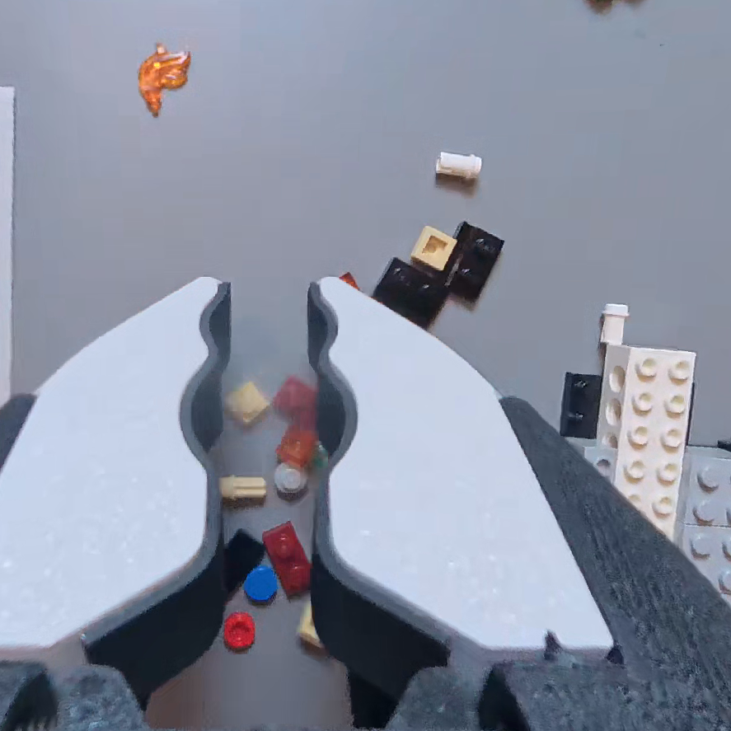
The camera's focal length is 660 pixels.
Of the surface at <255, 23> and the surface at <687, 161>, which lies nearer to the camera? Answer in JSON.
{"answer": "surface at <255, 23>"}
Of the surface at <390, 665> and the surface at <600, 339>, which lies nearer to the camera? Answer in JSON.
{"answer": "surface at <390, 665>"}
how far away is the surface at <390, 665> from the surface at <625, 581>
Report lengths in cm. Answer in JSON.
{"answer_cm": 2.6}
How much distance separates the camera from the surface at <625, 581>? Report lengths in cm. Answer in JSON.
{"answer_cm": 7.6}
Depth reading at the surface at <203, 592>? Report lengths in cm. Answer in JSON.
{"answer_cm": 7.1}
